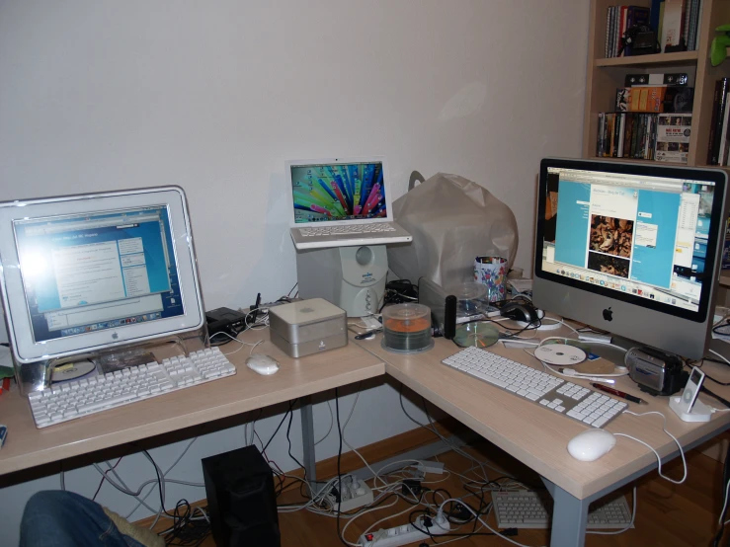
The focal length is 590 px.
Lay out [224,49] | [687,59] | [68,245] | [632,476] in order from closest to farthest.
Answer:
[632,476] → [68,245] → [224,49] → [687,59]

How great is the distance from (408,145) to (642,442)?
53.9 inches

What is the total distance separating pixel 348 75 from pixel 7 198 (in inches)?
43.2

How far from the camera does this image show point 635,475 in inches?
42.1

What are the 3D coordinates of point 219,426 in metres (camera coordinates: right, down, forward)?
(-0.50, 0.53, 2.02)

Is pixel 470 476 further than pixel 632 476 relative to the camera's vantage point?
Yes

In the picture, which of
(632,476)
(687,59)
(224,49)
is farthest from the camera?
(687,59)

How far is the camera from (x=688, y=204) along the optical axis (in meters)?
1.26

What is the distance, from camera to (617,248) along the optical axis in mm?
1423

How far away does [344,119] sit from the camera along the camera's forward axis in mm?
2004

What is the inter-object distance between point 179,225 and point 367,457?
1302 millimetres

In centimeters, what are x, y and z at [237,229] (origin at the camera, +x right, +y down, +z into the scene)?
(-42, -14, 191)

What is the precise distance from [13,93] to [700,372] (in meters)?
1.77

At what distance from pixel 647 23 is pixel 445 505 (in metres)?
2.07

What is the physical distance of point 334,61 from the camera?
1941 millimetres

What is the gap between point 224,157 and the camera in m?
1.84

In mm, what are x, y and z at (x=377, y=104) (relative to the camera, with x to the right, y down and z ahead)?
(45, -594, 2053)

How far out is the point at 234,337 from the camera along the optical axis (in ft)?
5.50

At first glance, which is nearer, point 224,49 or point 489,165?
point 224,49

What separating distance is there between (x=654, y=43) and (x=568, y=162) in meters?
1.18

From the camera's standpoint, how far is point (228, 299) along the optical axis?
195 cm

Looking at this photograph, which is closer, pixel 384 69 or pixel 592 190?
pixel 592 190

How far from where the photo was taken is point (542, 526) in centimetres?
191
